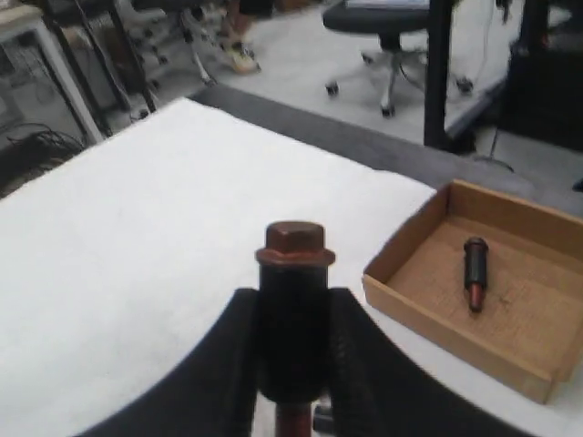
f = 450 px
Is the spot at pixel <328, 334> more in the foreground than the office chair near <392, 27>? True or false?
true
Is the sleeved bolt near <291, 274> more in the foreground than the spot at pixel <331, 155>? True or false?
true
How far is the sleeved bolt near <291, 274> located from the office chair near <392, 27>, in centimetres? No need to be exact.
Around 172 cm, point to point.
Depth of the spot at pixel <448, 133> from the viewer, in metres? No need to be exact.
Depth: 1.68 m.
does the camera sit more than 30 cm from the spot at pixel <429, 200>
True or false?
true
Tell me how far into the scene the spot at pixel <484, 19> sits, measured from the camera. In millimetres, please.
Looks like 2486 mm.
